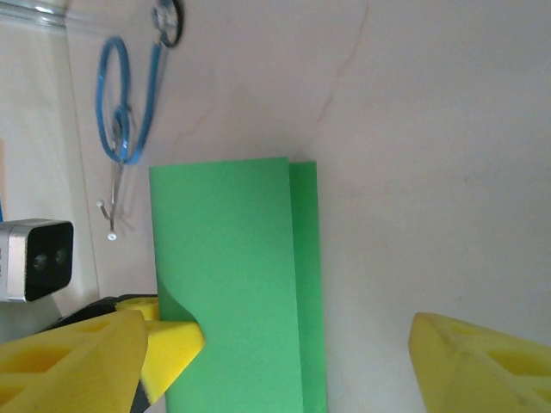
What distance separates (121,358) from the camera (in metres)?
0.082

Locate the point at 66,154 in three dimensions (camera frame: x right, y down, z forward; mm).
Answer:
(-414, -104, 671)

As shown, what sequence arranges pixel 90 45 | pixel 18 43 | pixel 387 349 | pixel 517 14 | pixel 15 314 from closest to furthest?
1. pixel 517 14
2. pixel 387 349
3. pixel 15 314
4. pixel 90 45
5. pixel 18 43

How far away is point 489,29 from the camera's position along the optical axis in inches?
4.83

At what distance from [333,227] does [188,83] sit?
7.58 inches

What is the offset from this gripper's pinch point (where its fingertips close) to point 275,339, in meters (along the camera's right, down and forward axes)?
(0.000, 0.038, 0.089)

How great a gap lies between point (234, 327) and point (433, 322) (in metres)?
0.125

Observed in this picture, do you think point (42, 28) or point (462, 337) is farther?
point (42, 28)

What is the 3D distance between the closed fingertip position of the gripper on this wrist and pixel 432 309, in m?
0.091

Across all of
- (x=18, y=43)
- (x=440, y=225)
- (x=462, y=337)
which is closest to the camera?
(x=462, y=337)

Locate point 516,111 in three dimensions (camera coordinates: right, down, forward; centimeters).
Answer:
(8.7, -3.4, 11.9)

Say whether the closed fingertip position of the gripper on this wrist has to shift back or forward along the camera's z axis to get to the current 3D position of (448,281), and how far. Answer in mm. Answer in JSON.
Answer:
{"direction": "forward", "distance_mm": 50}

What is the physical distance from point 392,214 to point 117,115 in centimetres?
38.8

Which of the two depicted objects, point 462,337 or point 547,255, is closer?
point 462,337

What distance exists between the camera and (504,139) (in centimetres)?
12.3

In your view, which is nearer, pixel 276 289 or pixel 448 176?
pixel 448 176

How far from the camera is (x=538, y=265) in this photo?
0.119 meters

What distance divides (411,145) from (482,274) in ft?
0.200

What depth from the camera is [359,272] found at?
0.179 meters

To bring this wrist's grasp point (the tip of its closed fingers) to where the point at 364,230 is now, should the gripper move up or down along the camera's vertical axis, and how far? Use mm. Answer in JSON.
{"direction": "up", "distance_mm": 21}

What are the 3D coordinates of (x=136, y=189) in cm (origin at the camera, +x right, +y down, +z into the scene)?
(-17.3, -2.1, 42.5)

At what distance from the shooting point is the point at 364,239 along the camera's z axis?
17.5 centimetres

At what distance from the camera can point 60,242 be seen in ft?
0.688

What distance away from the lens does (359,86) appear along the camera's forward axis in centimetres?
16.7

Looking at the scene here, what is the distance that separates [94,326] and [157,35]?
0.991ft

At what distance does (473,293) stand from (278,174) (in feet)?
0.332

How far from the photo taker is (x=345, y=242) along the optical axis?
0.184m
